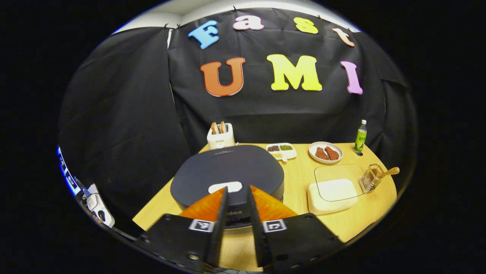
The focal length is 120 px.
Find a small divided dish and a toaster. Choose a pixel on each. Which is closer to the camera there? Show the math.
Small divided dish: at (281, 150), depth: about 66.0 cm
Toaster: at (220, 137), depth: about 55.9 cm
Depths: 55.9 < 66.0
Closer to the camera: toaster
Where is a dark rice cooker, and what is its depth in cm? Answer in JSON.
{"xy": [228, 163], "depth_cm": 24.8}
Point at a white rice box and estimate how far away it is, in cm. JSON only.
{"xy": [332, 193], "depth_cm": 31.1}
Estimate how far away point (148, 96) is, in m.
0.626
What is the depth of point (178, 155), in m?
0.926
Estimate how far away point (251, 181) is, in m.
0.185
